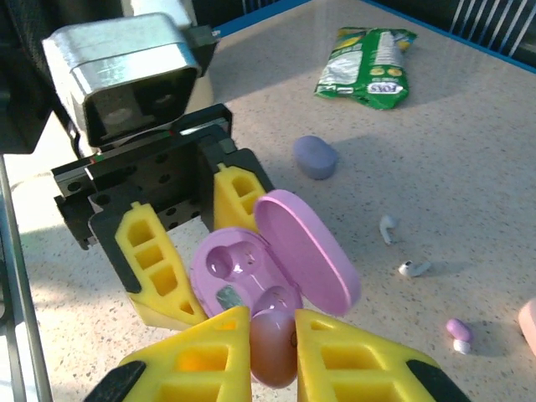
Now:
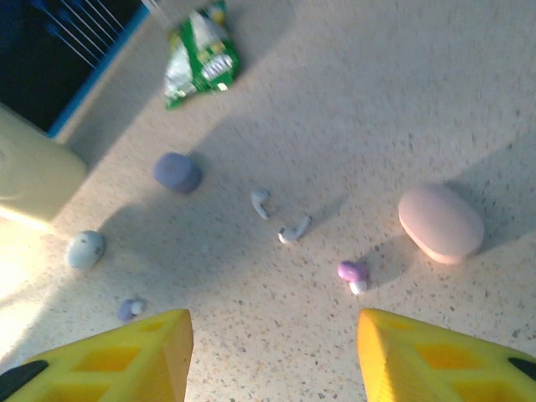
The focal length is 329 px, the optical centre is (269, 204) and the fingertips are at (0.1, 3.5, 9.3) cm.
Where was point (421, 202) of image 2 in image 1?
out of view
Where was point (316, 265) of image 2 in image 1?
[422, 307]
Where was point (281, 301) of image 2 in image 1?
[380, 320]
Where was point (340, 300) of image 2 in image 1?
[436, 348]
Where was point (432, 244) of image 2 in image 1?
out of view
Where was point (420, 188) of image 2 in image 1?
out of view
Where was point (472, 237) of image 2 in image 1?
out of view
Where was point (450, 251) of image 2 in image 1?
out of view
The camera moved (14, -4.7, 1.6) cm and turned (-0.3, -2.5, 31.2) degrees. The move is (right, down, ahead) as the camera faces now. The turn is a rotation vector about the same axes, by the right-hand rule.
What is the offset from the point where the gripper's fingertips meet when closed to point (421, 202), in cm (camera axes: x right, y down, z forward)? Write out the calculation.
Match in image 1: out of view, so can't triangulate
Estimated depth ≈ 23.2 cm
Right of the camera = (x - centre x) × depth / focal length = (421 - 269) × 23.2 / 329 = 10.7 cm
Down from the camera = (y - centre y) × depth / focal length = (202 - 204) × 23.2 / 329 = -0.1 cm
Offset = (right, down, depth) - fingertips = (10.7, -0.1, 23.2) - (0.1, 3.5, 9.3) = (10.6, -3.6, 13.9) cm
Between the fingers? no
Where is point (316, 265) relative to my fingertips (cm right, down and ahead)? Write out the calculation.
Match in image 1: (422, 307)
Lens distortion: small
Without the rotation = (422, 307) rotated by (0.3, 2.5, -31.2) degrees = (471, 208)
Parallax in x = 471 - 316 = 155 px
Pixels from centre = 471 - 269 = 202 px
Depth = (focal length × move right - pixels from centre × move ahead) / parallax = (329 × 14 - 202 × 1.6) / 155 = (4606 - 323.2) / 155 = 4282.8 / 155 = 27.6 cm
Right of the camera = (x - centre x) × depth / focal length = (316 - 269) × 27.6 / 329 = 3.9 cm
Down from the camera = (y - centre y) × depth / focal length = (265 - 204) × 27.6 / 329 = 5.1 cm
Offset = (right, down, depth) - fingertips = (3.9, 5.1, 27.6) - (0.1, 3.5, 9.3) = (3.8, 1.6, 18.3) cm
Between the fingers? no
